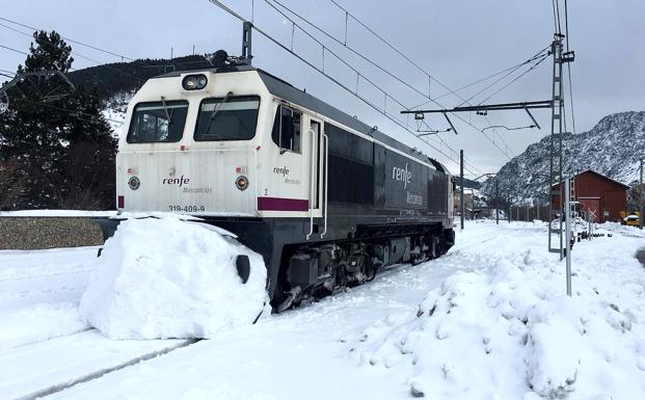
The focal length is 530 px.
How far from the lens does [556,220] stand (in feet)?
98.9

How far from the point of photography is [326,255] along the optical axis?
937 cm

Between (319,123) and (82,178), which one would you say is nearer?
(319,123)

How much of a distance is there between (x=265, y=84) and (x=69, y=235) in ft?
53.7

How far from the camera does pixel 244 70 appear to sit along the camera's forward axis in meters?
8.07

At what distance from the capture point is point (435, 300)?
6328 mm

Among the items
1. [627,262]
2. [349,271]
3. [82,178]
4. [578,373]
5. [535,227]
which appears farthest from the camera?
[535,227]

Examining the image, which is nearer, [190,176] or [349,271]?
[190,176]

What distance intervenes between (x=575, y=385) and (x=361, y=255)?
760cm

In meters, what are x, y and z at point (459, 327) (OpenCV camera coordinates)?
(1.41, 1.31, 5.43)

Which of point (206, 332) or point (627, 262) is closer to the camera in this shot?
point (206, 332)

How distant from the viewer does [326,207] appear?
30.1 ft

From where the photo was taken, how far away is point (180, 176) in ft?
26.5

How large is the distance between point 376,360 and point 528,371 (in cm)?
151

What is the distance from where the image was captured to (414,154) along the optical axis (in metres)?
16.2

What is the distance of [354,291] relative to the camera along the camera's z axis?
10828 millimetres

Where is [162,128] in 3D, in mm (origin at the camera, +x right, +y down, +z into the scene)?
(-2549, -1142, 8430)

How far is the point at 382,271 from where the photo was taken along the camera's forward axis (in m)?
15.2

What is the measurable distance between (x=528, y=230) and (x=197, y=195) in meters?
48.9

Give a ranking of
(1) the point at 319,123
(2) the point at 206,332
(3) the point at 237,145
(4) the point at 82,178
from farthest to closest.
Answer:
1. (4) the point at 82,178
2. (1) the point at 319,123
3. (3) the point at 237,145
4. (2) the point at 206,332

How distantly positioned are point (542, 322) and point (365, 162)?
6.83 m

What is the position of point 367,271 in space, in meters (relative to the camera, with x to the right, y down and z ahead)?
(1.04, 1.67, 12.32)

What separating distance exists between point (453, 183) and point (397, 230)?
882 cm
